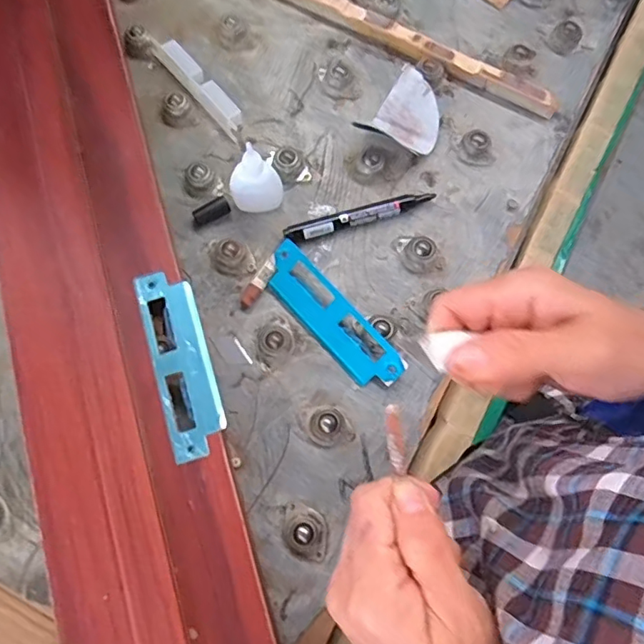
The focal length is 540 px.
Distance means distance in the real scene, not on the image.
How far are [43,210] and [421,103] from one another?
33.4 centimetres

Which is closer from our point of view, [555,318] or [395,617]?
[395,617]

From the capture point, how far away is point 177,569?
0.351 meters

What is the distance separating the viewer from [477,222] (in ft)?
1.558

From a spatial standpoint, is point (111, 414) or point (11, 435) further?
point (11, 435)

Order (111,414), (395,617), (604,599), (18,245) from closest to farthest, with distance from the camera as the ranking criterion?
(604,599) < (395,617) < (111,414) < (18,245)

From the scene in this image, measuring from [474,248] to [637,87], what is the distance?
0.258 meters

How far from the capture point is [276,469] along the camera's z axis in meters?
0.413

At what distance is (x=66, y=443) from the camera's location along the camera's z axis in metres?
0.366

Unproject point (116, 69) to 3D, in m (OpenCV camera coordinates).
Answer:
(-0.175, -0.214, 0.454)

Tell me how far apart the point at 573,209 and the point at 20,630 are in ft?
1.854

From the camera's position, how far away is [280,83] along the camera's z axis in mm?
510

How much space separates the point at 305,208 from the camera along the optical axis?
47.3 cm

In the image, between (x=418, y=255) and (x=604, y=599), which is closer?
(x=604, y=599)

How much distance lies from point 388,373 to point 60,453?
0.244 m

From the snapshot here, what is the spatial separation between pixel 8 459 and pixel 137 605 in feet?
0.519

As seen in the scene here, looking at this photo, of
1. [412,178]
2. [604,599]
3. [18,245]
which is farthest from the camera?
[412,178]

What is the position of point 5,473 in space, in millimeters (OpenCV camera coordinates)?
(-241, 115, 407)

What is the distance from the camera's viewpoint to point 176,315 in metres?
0.404

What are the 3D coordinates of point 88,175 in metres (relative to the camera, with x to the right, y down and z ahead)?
(-0.187, -0.117, 0.429)

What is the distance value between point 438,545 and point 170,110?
0.438 meters

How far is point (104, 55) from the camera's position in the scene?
45.7 cm

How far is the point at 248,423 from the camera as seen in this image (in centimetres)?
42.0
